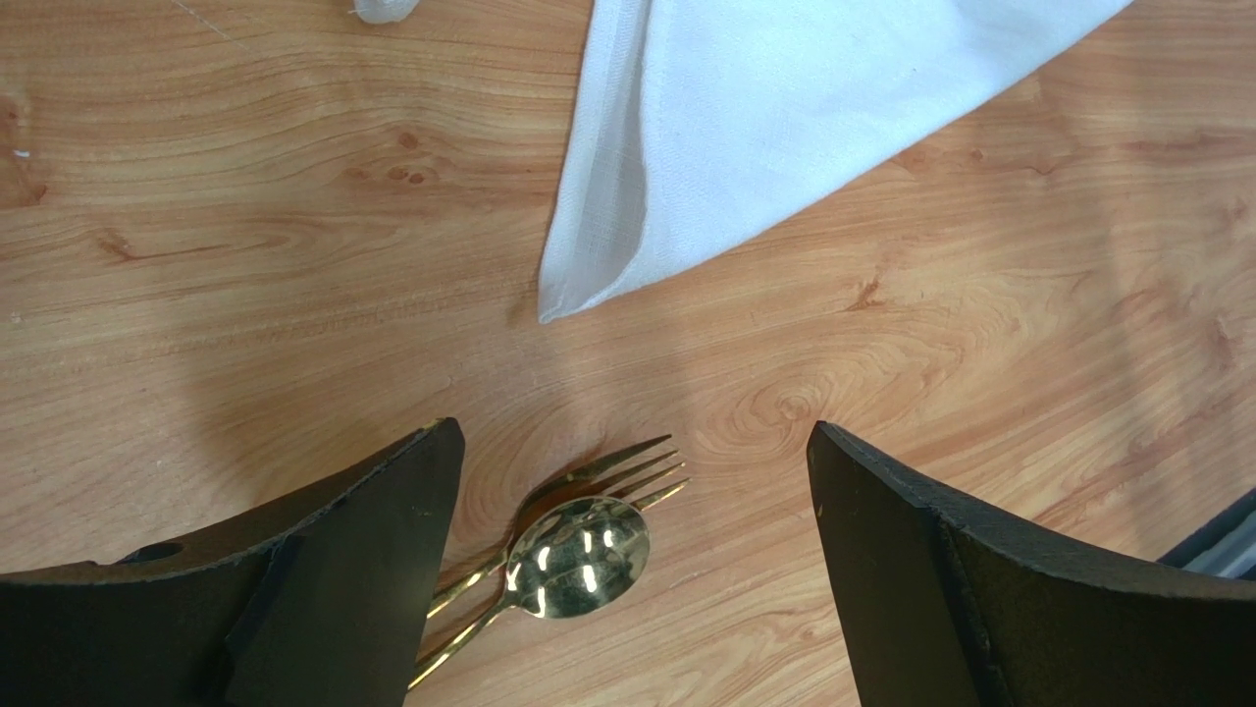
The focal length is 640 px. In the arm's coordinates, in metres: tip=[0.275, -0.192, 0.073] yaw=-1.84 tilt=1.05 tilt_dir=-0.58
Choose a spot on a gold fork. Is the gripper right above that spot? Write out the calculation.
Gold fork: at (573, 484)
Going straight down, the gripper lands at: (540, 434)
Gap right in the image ≈ 0.012 m
Gap up in the image ≈ -0.017 m
Image right, in the arm's axes = (cos(yaw), sin(yaw)) = (cos(-1.84), sin(-1.84)) = (-0.266, -0.964)
Image up, in the arm's axes = (-sin(yaw), cos(yaw)) = (0.964, -0.266)
Move = gap right · image right + gap up · image up = 0.012 · (-0.266, -0.964) + (-0.017) · (0.964, -0.266) = (-0.020, -0.007) m
Goal = tip + move = (0.275, -0.192) + (-0.020, -0.007) = (0.255, -0.199) m
Length of the move = √((-0.020)² + (-0.007)²) = 0.021 m
Lined up (within 0.02 m)? 0.021 ≥ 0.02, so no
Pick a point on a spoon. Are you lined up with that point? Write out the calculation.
Spoon: at (582, 551)
Going straight down, the gripper lands at: (540, 434)
Gap right in the image ≈ 0.009 m
Gap up in the image ≈ -0.036 m
Image right, in the arm's axes = (cos(yaw), sin(yaw)) = (cos(-1.84), sin(-1.84)) = (-0.266, -0.964)
Image up, in the arm's axes = (-sin(yaw), cos(yaw)) = (0.964, -0.266)
Move = gap right · image right + gap up · image up = 0.009 · (-0.266, -0.964) + (-0.036) · (0.964, -0.266) = (-0.037, 0.001) m
Goal = tip + move = (0.275, -0.192) + (-0.037, 0.001) = (0.238, -0.191) m
Length of the move = √((-0.037)² + 0.001²) = 0.037 m
Lined up (within 0.02 m)? 0.037 ≥ 0.02, so no
